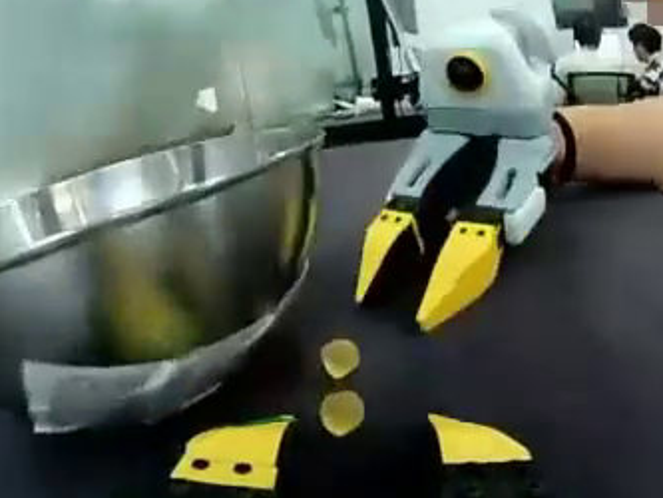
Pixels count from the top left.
Estimate the distance between the camera and point (x=313, y=118). Use a full sentence. Measured from the camera, point (x=313, y=118) is 165.7 centimeters away.
What is the depth value of the large shiny stainless-steel bowl at (x=94, y=273)? Use a full sentence. The large shiny stainless-steel bowl at (x=94, y=273) is at a depth of 7.7 centimeters.
State how much farther from the camera point (x=12, y=220) is than point (x=606, y=467). Use a full sentence. Depth-wise, point (x=12, y=220) exceeds point (x=606, y=467) by 7.7 centimeters.
